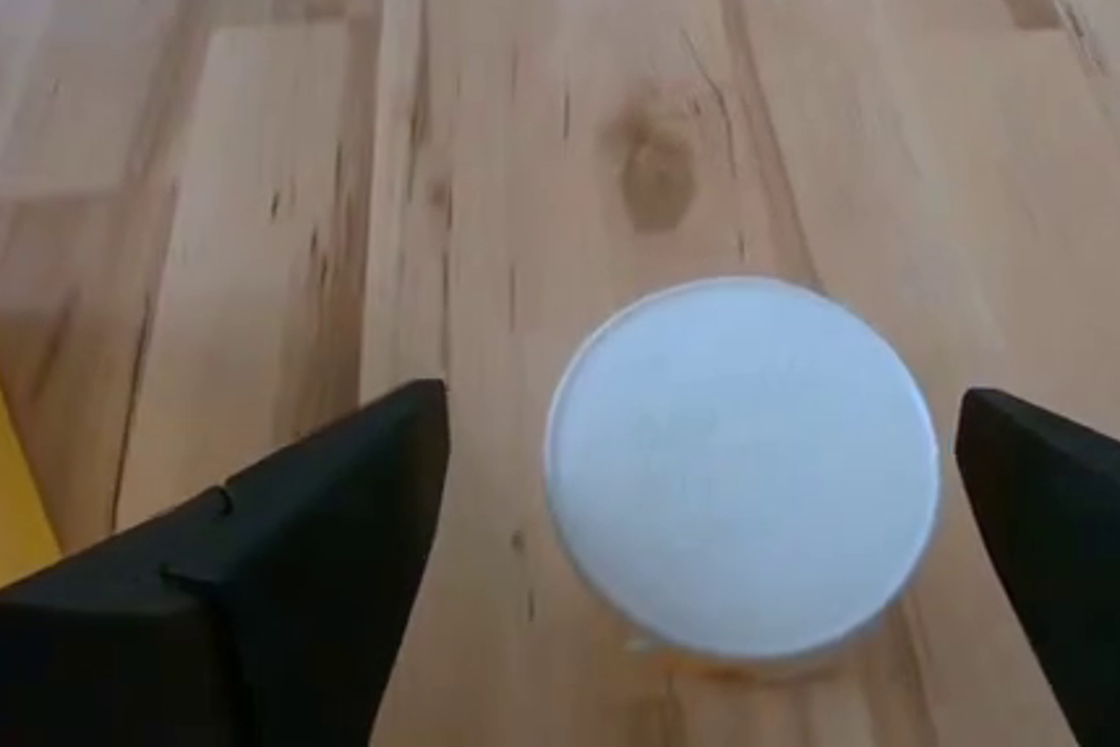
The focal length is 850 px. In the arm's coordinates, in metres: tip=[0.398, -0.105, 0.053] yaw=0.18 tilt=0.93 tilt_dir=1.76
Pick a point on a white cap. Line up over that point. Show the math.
White cap: pixel (742, 434)
Where the gripper would land: (718, 431)
Gap right in the picture ≈ 0.002 m
Gap up in the picture ≈ -0.006 m
Picture right, in the arm's axes = (cos(yaw), sin(yaw)) = (cos(0.18), sin(0.18)) = (0.984, 0.179)
Picture up, in the arm's axes = (-sin(yaw), cos(yaw)) = (-0.179, 0.984)
Move = gap right * picture right + gap up * picture up = 0.002 * (0.984, 0.179) + (-0.006) * (-0.179, 0.984) = (0.003, -0.006) m
Goal = tip + move = (0.398, -0.105) + (0.003, -0.006) = (0.401, -0.111) m
Length of the move = sqrt(0.003^2 + (-0.006)^2) = 0.007 m
Lined up to begin with (within 0.02 m)? 0.007 < 0.02, so yes
